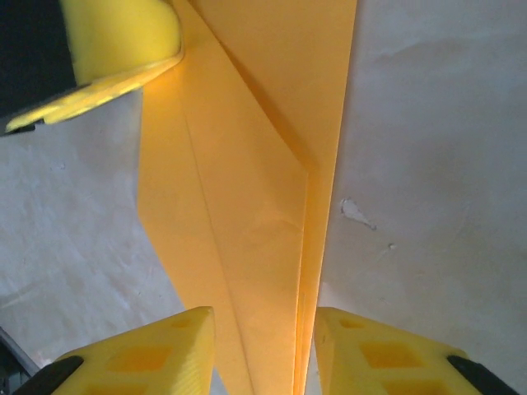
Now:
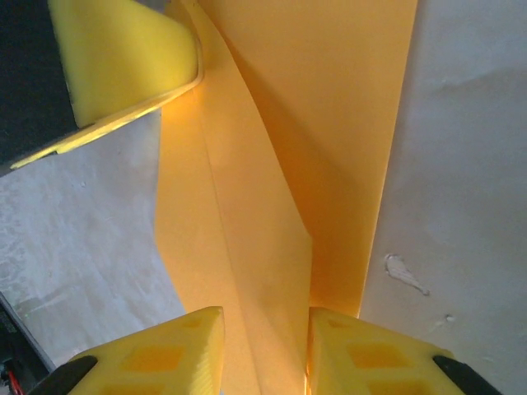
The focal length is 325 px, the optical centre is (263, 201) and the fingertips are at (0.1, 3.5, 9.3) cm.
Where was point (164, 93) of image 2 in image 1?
[150, 63]
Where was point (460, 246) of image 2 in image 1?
[398, 185]
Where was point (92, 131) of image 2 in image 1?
[84, 97]
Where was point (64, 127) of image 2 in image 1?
[65, 84]
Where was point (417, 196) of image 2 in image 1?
[365, 147]
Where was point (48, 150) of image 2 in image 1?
[41, 112]
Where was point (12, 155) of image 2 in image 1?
[17, 107]
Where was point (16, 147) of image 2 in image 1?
[20, 100]
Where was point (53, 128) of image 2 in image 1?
[54, 84]
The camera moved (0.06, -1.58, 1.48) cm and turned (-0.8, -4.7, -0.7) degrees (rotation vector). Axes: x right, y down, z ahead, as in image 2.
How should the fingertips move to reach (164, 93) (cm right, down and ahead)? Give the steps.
Same point in image 1: (150, 63)
Lens distortion: small
Without the rotation = (150, 63) rotated by (0.8, 4.7, 0.7) degrees = (180, 60)
Parallax in y = 60 − 93 = -33 px
Pixels from centre = 60 − 201 = -141 px
Depth = (focal length × move down − pixels from centre × move ahead) / parallax = (325 × (-1.58) − (-141) × 1.48) / (-33) = (-513.5 − (-208.68)) / (-33) = -304.82 / (-33) = 9.2 cm
Right of the camera = (x − centre x) × depth / focal length = (164 − 263) × 9.2 / 325 = -2.8 cm
Down from the camera = (y − centre y) × depth / focal length = (93 − 201) × 9.2 / 325 = -3.1 cm
Offset = (right, down, depth) − fingertips = (-2.8, -3.1, 9.2) − (0.1, 3.5, 9.3) = (-2.9, -6.6, -0.1) cm
Would closing now pinch that exact spot? no
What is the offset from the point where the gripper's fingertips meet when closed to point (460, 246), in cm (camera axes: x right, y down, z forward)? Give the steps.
Same point in image 1: (398, 185)
Lens distortion: small
Without the rotation = (398, 185) rotated by (0.8, 4.7, 0.7) degrees = (431, 182)
Parallax in y = 182 − 246 = -64 px
Pixels from centre = 182 − 201 = -19 px
Depth = (focal length × move down − pixels from centre × move ahead) / parallax = (325 × (-1.58) − (-19) × 1.48) / (-64) = (-513.5 − (-28.12)) / (-64) = -485.38 / (-64) = 7.6 cm
Right of the camera = (x − centre x) × depth / focal length = (460 − 263) × 7.6 / 325 = 4.6 cm
Down from the camera = (y − centre y) × depth / focal length = (246 − 201) × 7.6 / 325 = 1.1 cm
Offset = (right, down, depth) − fingertips = (4.6, 1.1, 7.6) − (0.1, 3.5, 9.3) = (4.5, -2.4, -1.7) cm
Would closing now pinch that exact spot? no
